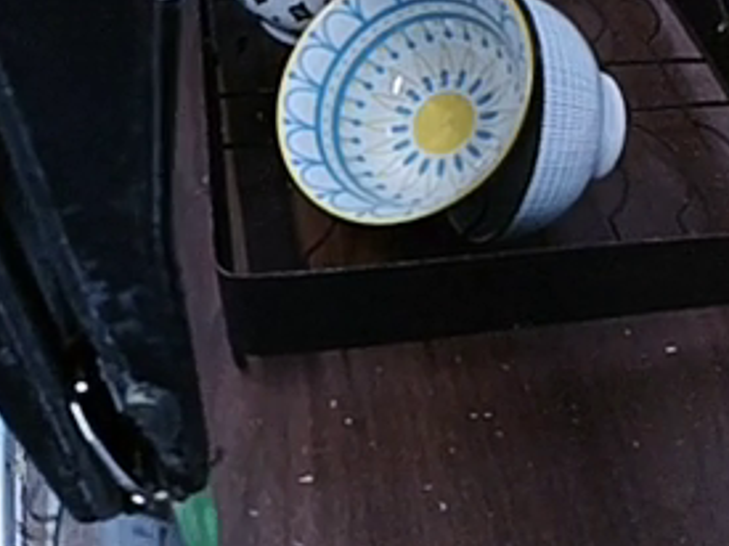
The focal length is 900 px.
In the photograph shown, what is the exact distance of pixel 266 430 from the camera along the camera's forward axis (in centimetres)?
36.4

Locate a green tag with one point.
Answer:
(197, 526)

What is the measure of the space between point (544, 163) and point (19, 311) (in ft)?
0.90

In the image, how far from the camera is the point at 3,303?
0.09 meters

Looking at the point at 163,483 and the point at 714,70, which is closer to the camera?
the point at 163,483

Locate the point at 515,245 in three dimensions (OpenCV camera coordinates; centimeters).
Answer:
(6.9, -1.3, 40.9)

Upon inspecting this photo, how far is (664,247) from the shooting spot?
338mm

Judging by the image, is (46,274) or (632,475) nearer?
(46,274)

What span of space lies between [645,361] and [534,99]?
0.13m

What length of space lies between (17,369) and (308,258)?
317 mm

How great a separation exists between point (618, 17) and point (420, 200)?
21.4 cm

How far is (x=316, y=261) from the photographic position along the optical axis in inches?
16.00

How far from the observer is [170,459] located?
102mm

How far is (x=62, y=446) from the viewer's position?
0.318 ft

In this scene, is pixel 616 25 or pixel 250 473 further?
pixel 616 25

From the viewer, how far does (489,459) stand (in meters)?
0.36

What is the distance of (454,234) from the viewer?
0.41m

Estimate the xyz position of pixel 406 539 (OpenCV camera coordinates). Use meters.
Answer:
(0.018, 0.103, 0.340)
